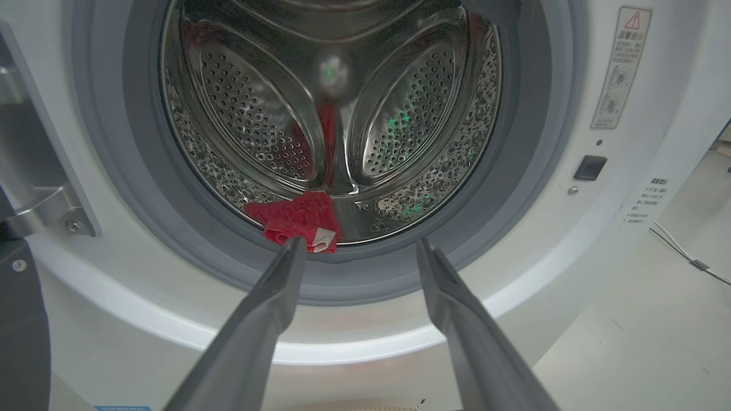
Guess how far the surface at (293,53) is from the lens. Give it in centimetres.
46.1cm
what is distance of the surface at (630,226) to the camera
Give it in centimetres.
24.2cm
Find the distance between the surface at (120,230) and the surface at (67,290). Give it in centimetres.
6.5cm
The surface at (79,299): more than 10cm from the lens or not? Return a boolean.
true
